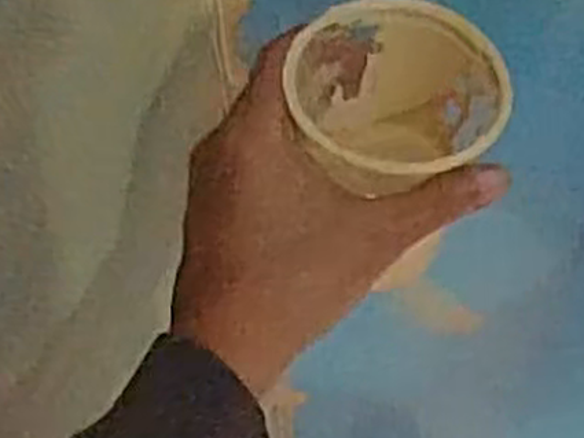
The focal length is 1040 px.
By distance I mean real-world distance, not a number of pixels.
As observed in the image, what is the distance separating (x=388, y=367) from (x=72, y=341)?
61.3cm

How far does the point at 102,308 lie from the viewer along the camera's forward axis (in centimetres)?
53.0

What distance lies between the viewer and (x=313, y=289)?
38.9 cm

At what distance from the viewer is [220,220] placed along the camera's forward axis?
40.1cm

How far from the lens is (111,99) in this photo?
1.604ft

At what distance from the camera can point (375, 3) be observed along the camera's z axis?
0.43 metres

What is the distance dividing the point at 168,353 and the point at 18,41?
0.13 meters

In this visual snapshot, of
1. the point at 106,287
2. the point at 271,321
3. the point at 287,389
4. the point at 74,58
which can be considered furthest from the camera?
the point at 287,389

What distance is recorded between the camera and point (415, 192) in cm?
39.5

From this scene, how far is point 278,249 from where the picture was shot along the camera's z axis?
390 mm

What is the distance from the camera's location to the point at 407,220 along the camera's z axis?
1.301ft

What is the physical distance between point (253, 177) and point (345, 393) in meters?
0.71

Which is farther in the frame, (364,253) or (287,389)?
(287,389)

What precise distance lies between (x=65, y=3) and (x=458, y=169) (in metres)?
0.17

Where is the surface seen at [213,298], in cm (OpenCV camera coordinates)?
(-2.9, 3.0, 38.8)

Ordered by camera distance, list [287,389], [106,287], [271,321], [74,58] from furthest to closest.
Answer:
[287,389]
[106,287]
[74,58]
[271,321]

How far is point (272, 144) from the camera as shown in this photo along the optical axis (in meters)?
0.40

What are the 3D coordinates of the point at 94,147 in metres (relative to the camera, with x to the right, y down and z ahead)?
(-0.088, -0.032, 0.485)

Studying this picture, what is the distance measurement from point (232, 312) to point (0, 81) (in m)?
0.12

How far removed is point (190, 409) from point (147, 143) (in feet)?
0.61

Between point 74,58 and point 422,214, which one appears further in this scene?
point 74,58

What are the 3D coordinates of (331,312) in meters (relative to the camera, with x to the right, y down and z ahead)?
(0.015, 0.035, 0.390)

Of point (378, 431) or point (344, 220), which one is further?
point (378, 431)
